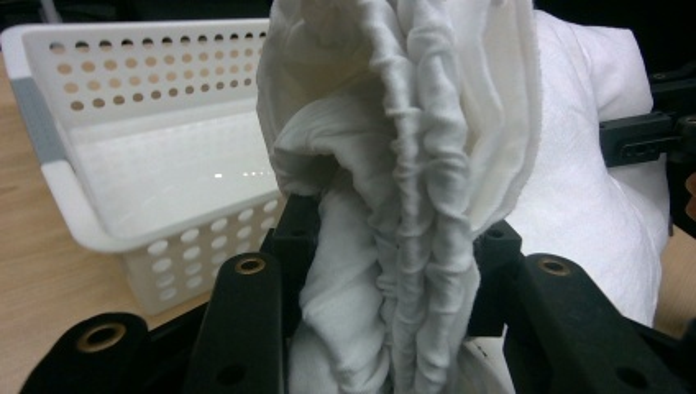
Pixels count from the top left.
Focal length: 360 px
camera proximity pixel (73, 145) vs pixel (245, 299) = pixel (245, 299)
3D distance between pixel (166, 117) and pixel (460, 87) = 0.326 meters
pixel (460, 87) or pixel (166, 117) farther away = pixel (166, 117)
measured depth of pixel (675, 283) = 0.324 meters
depth at pixel (442, 335) = 0.070 meters
estimated depth of pixel (281, 127) = 0.103 meters
est. distance pixel (73, 145) to pixel (675, 283) = 0.536 meters
